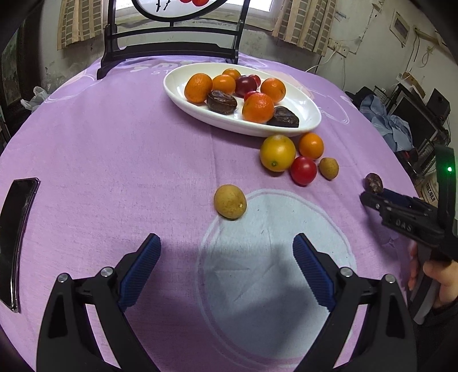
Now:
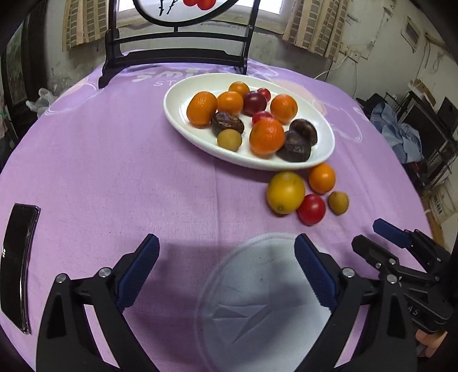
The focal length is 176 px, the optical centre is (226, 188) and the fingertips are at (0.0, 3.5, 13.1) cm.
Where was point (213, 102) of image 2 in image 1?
[208, 82]
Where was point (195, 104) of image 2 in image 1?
[192, 82]
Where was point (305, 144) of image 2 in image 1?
[294, 116]
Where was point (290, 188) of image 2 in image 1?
[282, 147]
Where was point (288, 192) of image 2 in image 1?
[280, 150]
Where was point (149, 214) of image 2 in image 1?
[151, 173]
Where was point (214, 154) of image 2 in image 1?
[211, 121]
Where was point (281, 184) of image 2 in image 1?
[273, 143]
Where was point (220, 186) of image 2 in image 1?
[217, 150]
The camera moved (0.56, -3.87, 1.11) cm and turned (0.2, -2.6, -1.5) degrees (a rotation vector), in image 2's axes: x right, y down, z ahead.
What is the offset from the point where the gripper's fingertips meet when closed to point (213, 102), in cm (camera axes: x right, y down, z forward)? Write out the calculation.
In image 1: (208, 82)
Lens distortion: too large to triangulate
Depth by eye ≈ 19.8 cm
Right of the camera ≈ -1.6 cm
Down from the camera ≈ -10.6 cm
Offset = (right, down, depth) - fingertips = (-1.6, -10.6, 19.8) - (0.0, 3.5, 13.1) = (-1.6, -14.1, 6.7) cm
Between the fingers? no
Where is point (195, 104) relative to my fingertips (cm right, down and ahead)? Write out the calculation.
In image 1: (192, 82)
Lens distortion: too large to triangulate
Depth by eye ≈ 19.1 cm
Right of the camera ≈ -3.7 cm
Down from the camera ≈ -10.1 cm
Offset = (right, down, depth) - fingertips = (-3.7, -10.1, 19.1) - (0.0, 3.5, 13.1) = (-3.7, -13.6, 6.0) cm
Between the fingers? no
